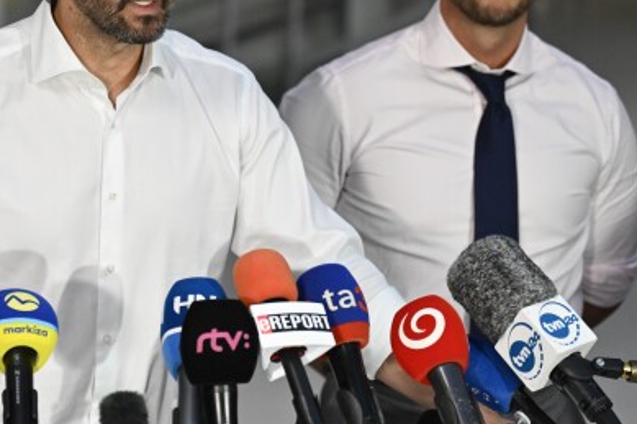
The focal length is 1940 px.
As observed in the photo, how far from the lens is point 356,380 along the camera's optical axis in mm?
2304

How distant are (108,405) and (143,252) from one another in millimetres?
653

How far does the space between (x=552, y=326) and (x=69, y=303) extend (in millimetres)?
782

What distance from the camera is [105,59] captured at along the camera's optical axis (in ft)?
9.11

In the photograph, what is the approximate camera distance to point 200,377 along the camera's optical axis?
7.08 feet

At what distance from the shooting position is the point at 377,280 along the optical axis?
2.78m

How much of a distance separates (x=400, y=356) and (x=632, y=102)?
10.0 metres

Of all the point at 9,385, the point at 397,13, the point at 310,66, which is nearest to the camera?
the point at 9,385

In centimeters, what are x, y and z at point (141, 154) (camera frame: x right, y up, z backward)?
(-26, 8, -282)

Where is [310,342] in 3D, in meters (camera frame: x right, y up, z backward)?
(-0.01, -0.15, -2.22)

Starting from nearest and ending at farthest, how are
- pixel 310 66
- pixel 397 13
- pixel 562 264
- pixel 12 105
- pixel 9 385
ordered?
pixel 9 385, pixel 12 105, pixel 562 264, pixel 310 66, pixel 397 13

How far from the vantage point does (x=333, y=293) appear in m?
2.36

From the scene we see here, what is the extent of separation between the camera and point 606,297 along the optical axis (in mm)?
3703

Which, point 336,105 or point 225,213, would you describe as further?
point 336,105

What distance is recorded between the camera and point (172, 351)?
7.48 feet

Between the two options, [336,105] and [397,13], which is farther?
[397,13]

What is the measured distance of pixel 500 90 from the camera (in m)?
3.42

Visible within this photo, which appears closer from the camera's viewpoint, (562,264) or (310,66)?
(562,264)

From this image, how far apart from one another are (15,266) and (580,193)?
116 centimetres

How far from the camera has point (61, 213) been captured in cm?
277

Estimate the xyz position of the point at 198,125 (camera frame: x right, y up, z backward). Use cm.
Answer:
(-18, 13, -287)

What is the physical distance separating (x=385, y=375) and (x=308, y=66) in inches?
356

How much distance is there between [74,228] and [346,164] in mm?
788
